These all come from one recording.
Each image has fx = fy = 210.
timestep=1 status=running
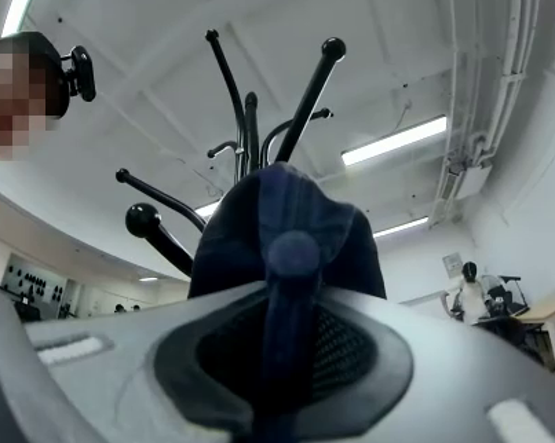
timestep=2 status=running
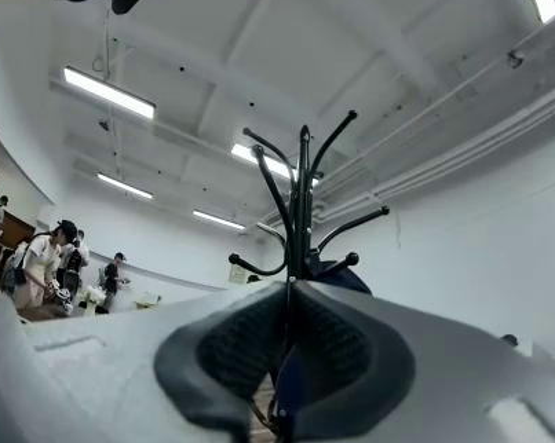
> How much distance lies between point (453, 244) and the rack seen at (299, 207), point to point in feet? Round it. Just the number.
8
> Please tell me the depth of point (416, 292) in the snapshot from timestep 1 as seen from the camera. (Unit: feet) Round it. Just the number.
14
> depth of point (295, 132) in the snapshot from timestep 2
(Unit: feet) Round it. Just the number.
10
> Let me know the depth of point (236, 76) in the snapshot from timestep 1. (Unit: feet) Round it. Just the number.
7
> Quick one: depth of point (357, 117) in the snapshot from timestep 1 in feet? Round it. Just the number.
8
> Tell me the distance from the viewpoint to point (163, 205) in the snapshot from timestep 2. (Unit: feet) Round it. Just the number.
17
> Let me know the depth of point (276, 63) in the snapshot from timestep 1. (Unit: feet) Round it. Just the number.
7
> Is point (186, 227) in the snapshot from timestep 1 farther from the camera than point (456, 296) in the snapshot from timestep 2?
Yes.
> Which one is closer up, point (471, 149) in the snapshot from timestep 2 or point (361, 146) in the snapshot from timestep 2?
point (471, 149) in the snapshot from timestep 2
